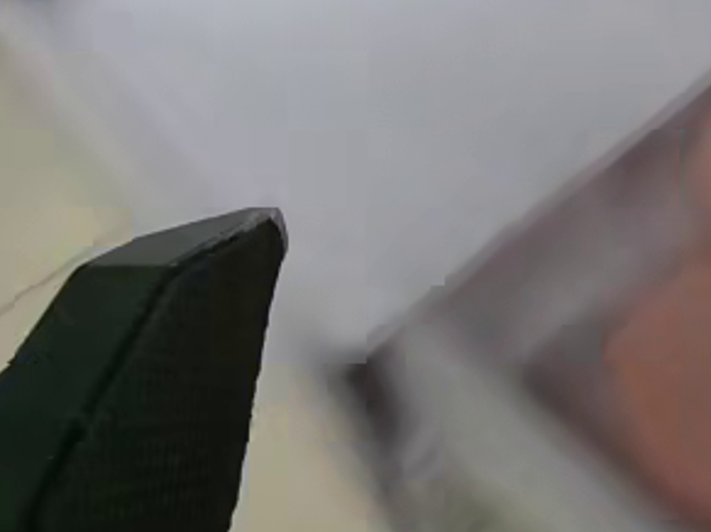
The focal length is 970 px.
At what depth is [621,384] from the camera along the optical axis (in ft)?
0.61

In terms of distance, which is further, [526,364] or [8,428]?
[526,364]

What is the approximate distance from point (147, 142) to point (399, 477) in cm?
8.7

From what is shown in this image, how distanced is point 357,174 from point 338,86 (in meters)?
0.03

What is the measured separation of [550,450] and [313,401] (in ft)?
0.15

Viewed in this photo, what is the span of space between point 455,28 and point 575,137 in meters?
0.04

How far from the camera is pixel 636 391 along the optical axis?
0.18 metres

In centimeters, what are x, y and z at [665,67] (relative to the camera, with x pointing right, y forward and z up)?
(6.5, 19.2, 4.2)

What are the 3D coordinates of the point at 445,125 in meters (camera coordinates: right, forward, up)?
(0.018, 0.193, 0.029)

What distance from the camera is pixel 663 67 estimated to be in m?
0.19

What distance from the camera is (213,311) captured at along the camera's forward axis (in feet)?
0.28

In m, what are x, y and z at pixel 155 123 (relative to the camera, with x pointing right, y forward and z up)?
(-0.042, 0.210, 0.031)

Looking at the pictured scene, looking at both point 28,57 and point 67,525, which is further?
point 28,57

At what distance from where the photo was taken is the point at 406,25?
0.21 m

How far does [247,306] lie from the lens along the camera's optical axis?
9.4cm

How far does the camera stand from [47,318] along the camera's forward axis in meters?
0.07

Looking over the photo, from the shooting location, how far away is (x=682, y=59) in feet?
0.63

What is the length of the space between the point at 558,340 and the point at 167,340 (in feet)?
0.49

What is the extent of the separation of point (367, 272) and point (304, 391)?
2.5 centimetres

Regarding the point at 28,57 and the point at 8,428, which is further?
the point at 28,57

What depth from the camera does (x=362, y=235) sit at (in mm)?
181
